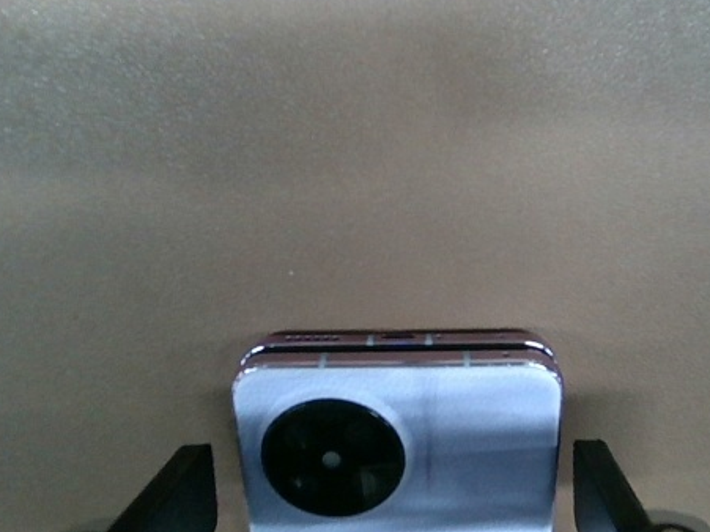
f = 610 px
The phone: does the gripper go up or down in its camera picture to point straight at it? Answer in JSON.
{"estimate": "up"}
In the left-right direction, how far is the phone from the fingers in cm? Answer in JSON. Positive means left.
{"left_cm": -0.2}
